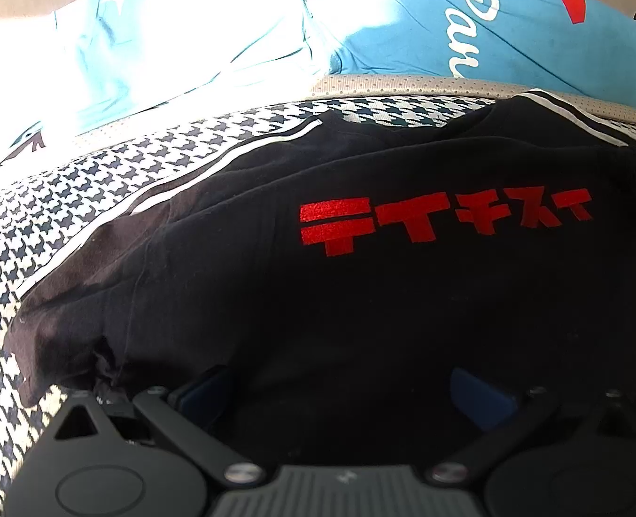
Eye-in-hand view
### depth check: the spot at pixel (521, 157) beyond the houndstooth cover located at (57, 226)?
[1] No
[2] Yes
[1]

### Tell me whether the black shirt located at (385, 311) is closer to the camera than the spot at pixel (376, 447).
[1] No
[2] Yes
[1]

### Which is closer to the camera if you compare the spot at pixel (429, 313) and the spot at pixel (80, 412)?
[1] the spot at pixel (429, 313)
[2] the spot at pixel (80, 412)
[2]

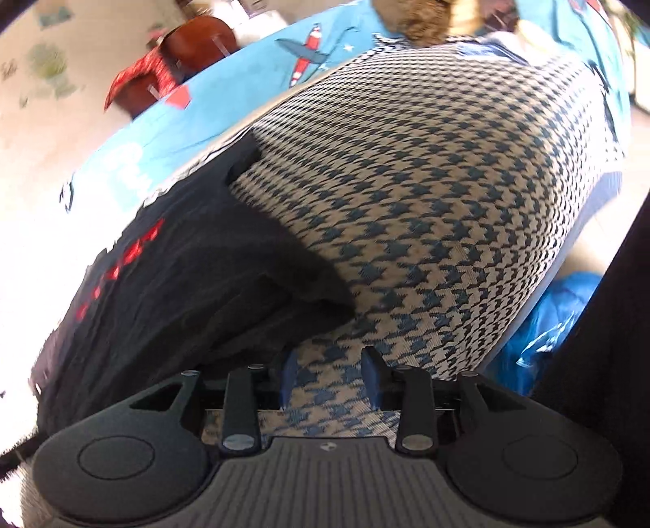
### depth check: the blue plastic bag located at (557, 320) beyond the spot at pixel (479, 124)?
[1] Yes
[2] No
[1]

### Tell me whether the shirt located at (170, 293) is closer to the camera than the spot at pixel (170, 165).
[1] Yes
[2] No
[1]

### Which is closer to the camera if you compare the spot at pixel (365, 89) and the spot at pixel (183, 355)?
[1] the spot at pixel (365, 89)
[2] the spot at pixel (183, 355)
[2]

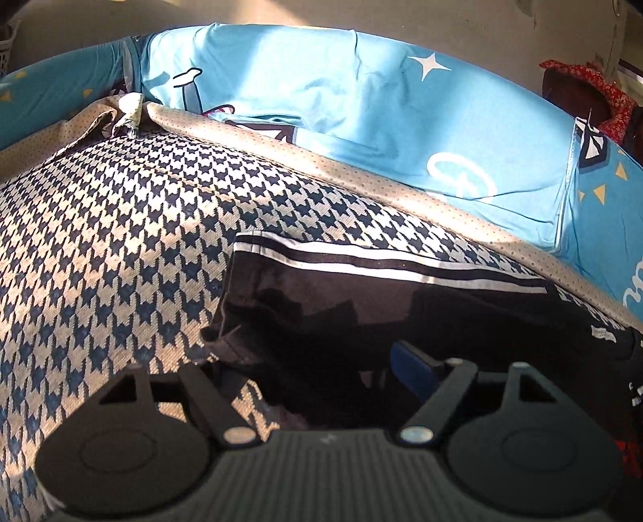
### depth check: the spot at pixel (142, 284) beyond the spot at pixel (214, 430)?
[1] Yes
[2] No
[1]

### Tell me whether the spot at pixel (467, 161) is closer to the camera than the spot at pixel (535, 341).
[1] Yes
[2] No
[2]

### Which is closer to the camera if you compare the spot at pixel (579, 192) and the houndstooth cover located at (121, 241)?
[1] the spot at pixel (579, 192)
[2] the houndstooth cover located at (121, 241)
[2]

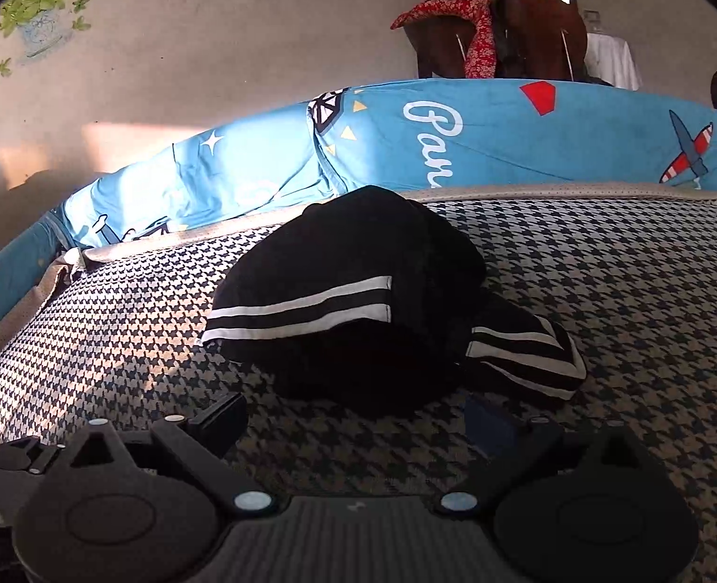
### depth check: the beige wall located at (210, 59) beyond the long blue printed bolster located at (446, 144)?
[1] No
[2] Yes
[2]

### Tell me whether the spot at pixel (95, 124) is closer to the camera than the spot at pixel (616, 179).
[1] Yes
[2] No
[2]

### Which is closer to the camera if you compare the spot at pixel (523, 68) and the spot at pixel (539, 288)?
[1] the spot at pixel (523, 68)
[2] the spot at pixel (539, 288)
[2]

